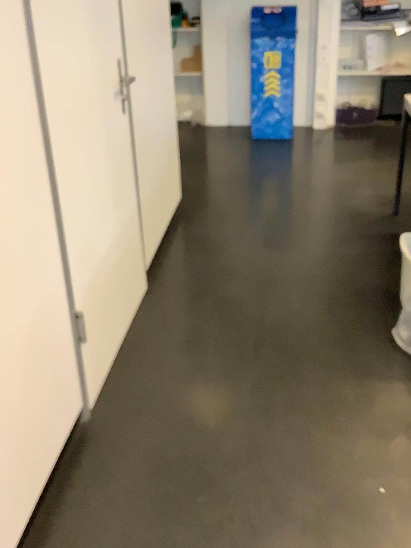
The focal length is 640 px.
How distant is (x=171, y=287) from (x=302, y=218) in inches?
46.0

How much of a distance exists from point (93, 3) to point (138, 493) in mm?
1732

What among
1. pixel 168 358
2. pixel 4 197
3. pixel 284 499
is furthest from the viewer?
pixel 168 358

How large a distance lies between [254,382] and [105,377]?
0.60 meters

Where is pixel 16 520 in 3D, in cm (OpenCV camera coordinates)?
(-51, 66, 179)

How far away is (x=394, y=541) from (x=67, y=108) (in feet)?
5.43

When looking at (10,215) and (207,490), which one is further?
(207,490)

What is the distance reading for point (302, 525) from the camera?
6.27 ft

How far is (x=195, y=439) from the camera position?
2.27m

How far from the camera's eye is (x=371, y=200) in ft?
14.0

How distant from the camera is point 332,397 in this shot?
7.97 feet

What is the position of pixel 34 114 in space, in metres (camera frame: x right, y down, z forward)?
(-0.49, -0.46, 1.84)

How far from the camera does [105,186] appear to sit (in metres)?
2.56

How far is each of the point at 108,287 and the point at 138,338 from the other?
34cm

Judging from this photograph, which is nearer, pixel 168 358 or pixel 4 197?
pixel 4 197

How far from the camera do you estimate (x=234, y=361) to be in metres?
2.68

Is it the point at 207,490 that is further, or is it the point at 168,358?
the point at 168,358

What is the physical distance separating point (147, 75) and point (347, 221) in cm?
151

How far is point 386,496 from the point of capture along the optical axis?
199cm

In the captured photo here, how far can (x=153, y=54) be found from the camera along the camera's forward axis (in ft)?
11.2

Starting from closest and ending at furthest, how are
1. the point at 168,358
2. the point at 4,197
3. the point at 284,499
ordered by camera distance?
1. the point at 4,197
2. the point at 284,499
3. the point at 168,358

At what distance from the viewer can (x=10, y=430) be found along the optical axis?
1.76 meters

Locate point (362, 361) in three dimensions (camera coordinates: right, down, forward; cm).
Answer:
(64, 36, 262)
